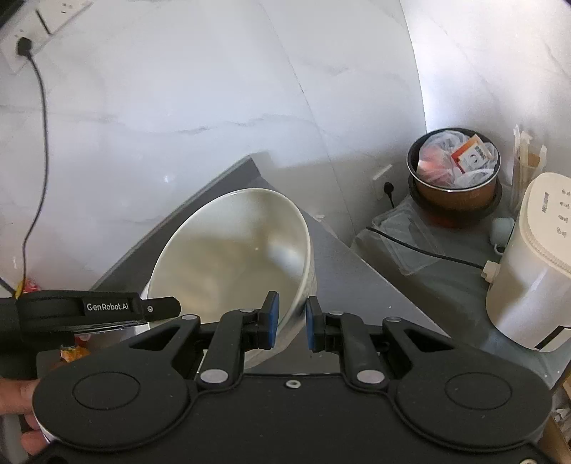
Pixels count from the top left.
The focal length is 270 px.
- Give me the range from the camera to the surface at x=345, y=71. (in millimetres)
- About 503 millimetres.
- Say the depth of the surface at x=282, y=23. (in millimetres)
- About 381 millimetres.
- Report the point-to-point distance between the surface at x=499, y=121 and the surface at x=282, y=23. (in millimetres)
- About 563 millimetres.
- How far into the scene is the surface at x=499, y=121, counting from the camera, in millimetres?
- About 475 millimetres.
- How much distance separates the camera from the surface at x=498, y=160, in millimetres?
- About 430 millimetres.
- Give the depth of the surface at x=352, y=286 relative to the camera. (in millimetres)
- About 300 millimetres.
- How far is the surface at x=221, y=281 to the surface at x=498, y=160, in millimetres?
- About 582 millimetres.
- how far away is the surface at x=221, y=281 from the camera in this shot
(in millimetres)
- About 222 millimetres.
